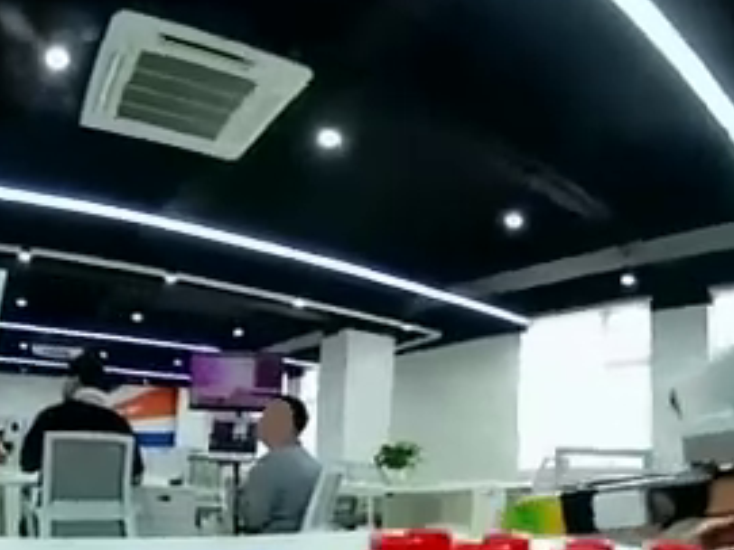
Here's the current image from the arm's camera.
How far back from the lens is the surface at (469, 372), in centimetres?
609.1 centimetres
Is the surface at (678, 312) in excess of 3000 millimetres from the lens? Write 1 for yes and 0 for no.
1
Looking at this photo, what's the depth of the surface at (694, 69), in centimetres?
204.5 centimetres
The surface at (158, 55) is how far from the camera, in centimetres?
224.4 centimetres
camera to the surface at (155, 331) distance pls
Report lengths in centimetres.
614.1 centimetres
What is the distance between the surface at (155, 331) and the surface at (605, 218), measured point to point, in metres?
4.731 metres
